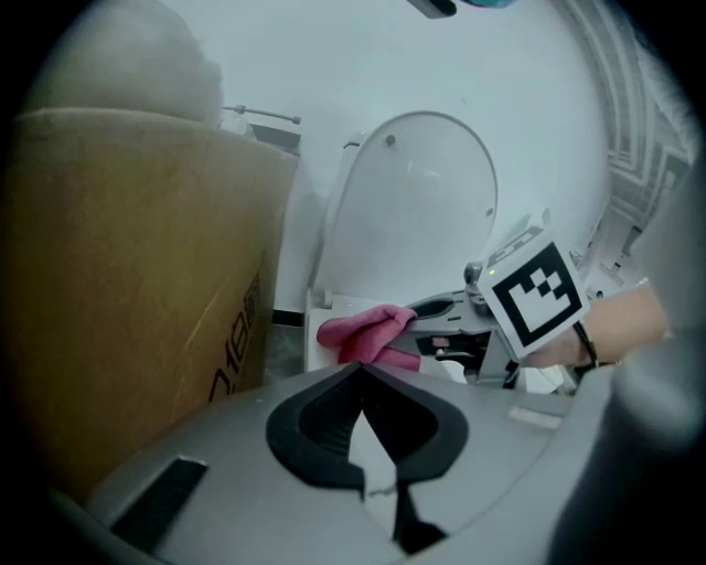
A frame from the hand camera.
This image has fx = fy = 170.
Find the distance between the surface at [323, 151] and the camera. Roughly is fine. Approximately 387 mm
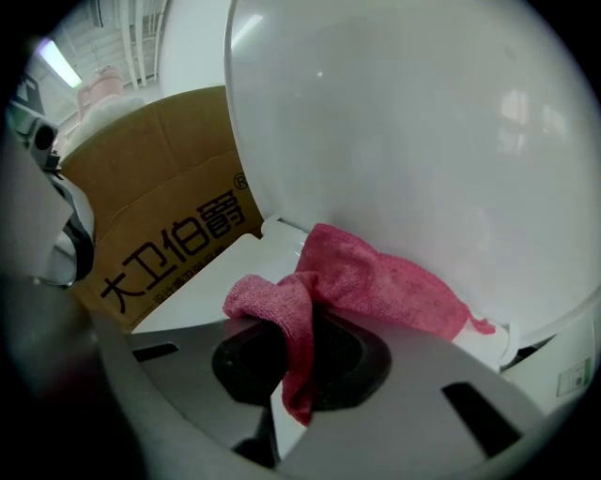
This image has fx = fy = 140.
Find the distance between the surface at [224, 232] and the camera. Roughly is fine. Approximately 287 mm
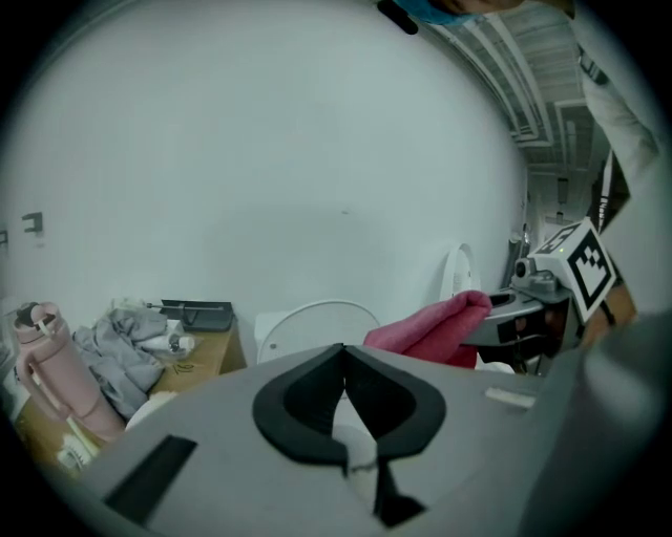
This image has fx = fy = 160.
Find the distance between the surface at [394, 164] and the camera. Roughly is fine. Approximately 594 mm
